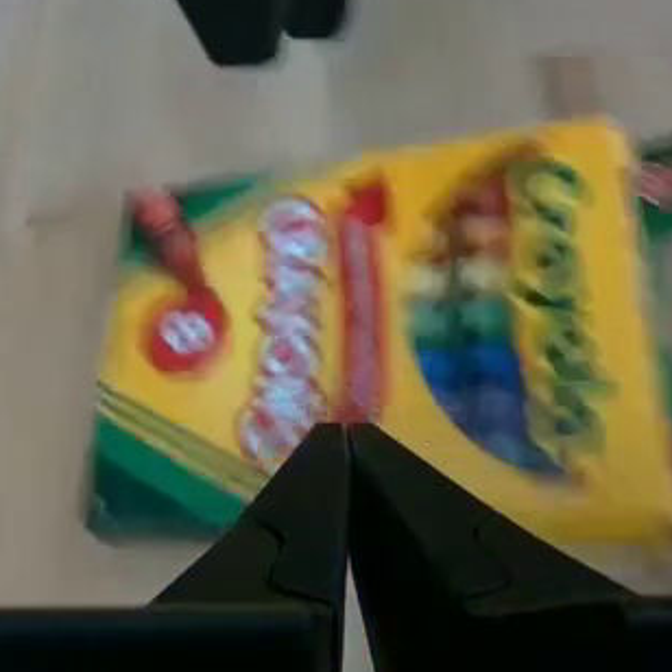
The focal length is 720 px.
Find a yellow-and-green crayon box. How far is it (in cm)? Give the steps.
Pixel: (402, 289)
Edge pixels: (110, 321), (648, 333)
Apparent span = sqrt((648 - 110)^2 + (333 - 321)^2) = 538 px
True span ≈ 9.4 cm
Distance = focal length * true span / apparent span = 720 * 9.4 / 538 = 12.6 cm
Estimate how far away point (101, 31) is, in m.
0.199
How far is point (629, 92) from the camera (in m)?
0.137
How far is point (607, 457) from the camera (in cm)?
10.2
